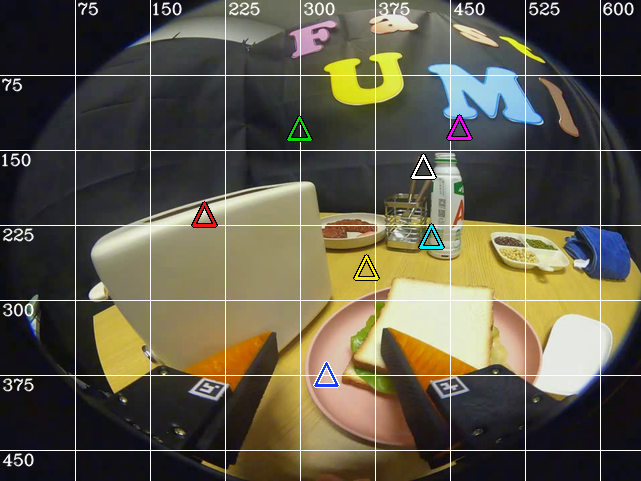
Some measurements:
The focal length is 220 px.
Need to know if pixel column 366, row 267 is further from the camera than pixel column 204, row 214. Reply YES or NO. YES
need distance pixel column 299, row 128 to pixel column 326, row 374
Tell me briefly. Around 912 mm, point to point.
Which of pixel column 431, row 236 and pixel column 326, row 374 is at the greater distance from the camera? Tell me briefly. Pixel column 431, row 236, I'd say.
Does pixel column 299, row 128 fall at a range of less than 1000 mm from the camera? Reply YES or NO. YES
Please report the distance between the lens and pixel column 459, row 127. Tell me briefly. The camera is 501 mm from pixel column 459, row 127.
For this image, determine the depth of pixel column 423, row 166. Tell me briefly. About 610 mm.
